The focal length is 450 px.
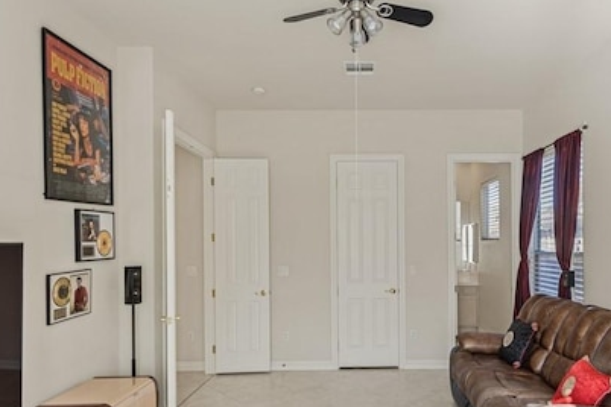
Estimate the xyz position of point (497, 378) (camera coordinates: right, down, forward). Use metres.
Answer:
(1.38, 1.26, 3.00)

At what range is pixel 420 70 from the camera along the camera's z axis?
4.06 m

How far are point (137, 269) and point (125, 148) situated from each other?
95 centimetres

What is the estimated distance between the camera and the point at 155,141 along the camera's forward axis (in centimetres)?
382

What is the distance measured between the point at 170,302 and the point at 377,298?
2.66m

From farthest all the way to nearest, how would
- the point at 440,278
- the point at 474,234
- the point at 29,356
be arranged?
the point at 474,234
the point at 440,278
the point at 29,356

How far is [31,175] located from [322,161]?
314cm

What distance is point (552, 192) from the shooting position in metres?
4.28

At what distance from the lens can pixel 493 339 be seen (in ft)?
12.2

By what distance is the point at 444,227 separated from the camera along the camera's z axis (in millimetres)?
5165

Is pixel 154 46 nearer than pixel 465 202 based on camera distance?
Yes

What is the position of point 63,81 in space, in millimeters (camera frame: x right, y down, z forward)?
(-1495, -752, 3132)

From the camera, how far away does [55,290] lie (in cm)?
294

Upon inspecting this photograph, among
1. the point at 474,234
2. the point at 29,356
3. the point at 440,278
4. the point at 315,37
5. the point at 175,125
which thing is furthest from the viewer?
the point at 474,234

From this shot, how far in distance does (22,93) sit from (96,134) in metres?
0.68

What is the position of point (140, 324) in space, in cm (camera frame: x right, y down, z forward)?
(-125, 95, 362)

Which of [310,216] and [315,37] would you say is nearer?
[315,37]

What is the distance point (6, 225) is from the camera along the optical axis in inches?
103

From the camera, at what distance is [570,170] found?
3.73m

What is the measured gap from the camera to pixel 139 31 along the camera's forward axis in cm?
353

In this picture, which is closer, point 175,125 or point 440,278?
point 175,125

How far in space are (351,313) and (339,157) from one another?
185 cm

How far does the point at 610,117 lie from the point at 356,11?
225cm
